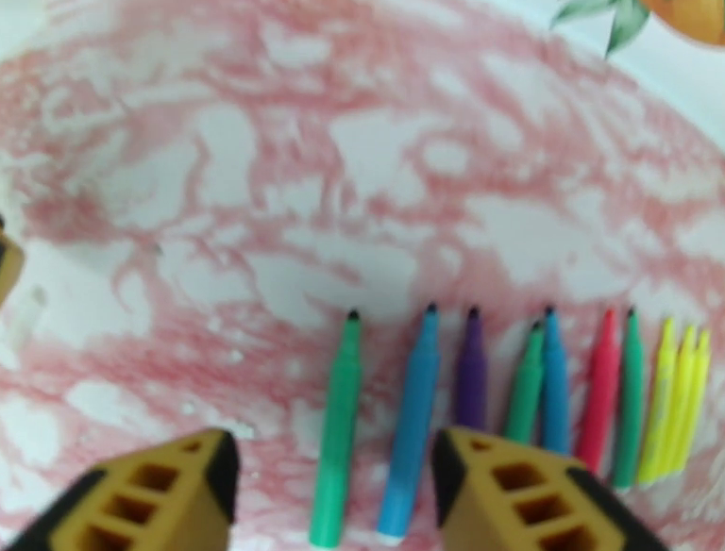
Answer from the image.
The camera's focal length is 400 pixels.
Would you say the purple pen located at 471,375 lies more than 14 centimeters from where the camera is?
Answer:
Yep.
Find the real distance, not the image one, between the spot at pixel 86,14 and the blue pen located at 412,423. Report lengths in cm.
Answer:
47
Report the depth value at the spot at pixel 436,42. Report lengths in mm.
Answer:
272
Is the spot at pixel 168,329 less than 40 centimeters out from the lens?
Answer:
Yep.
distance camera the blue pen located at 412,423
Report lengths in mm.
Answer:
173
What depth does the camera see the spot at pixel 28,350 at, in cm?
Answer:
16
